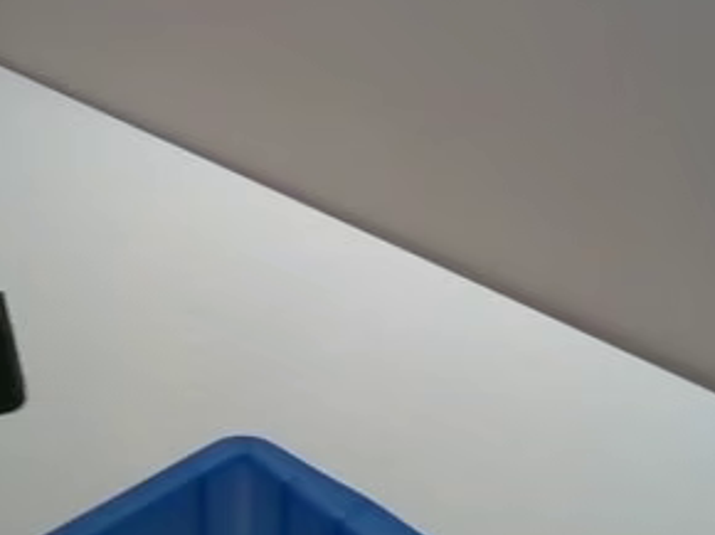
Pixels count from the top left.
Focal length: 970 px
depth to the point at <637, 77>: 469 millimeters
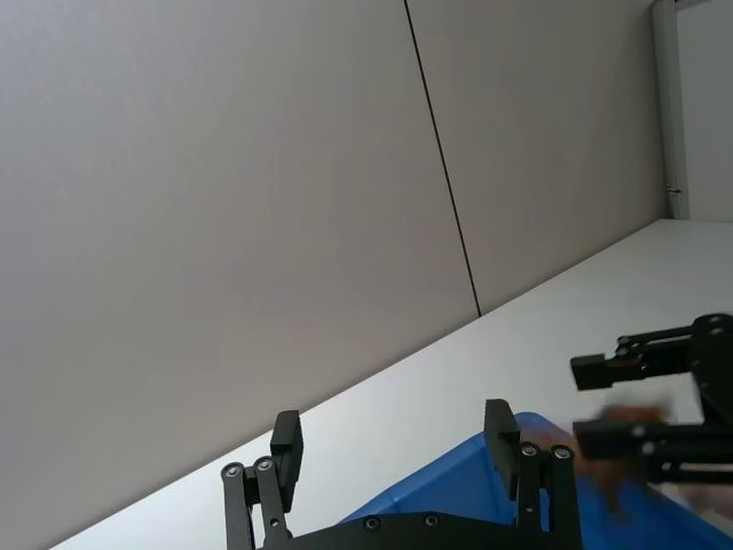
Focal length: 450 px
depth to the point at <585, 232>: 721 millimeters
